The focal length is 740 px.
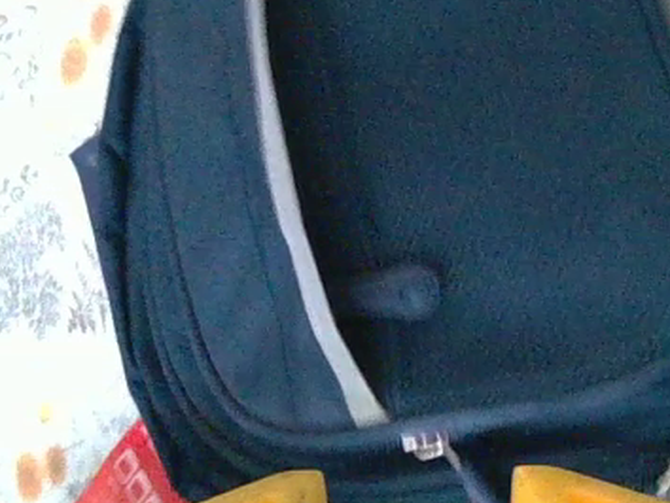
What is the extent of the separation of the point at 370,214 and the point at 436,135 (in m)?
0.03

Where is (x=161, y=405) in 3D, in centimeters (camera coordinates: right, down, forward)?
(-6.0, 5.4, 26.8)

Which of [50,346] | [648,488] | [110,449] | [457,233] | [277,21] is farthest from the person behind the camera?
[50,346]

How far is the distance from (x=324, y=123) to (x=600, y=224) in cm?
9.5

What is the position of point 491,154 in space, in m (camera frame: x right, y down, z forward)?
(0.043, -0.027, 0.200)

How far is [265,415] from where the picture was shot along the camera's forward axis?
0.709ft

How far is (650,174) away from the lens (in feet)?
0.57

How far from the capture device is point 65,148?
54.5 cm

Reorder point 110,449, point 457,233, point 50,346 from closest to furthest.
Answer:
point 457,233, point 110,449, point 50,346

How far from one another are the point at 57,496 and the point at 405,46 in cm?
45.8

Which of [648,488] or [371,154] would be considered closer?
[648,488]

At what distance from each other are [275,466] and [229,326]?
0.04m

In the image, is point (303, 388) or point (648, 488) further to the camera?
point (303, 388)

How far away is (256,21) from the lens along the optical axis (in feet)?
0.73

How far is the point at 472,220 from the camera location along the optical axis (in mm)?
201

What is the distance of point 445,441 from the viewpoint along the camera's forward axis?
194 millimetres

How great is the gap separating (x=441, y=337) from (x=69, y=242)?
40.6 cm

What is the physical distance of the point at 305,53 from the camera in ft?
0.80

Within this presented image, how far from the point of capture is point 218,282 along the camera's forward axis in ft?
0.75

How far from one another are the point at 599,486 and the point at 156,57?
231mm

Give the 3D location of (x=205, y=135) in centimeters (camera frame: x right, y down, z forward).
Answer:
(-4.0, -3.7, 23.7)

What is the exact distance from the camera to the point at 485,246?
0.649 ft

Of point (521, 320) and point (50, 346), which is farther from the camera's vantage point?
point (50, 346)
